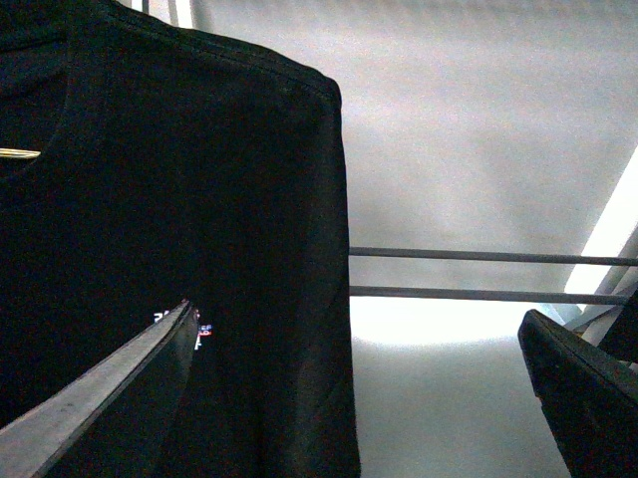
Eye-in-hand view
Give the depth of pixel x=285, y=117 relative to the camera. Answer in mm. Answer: 204 mm or so.
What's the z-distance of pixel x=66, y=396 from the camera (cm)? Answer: Roughly 6.6 cm from the viewpoint.
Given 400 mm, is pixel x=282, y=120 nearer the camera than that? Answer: yep
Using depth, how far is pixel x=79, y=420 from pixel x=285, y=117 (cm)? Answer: Estimated: 17.2 cm.
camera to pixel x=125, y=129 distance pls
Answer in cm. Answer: Roughly 18.5 cm.
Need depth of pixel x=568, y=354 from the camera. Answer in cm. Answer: Somewhere near 8.2 cm.
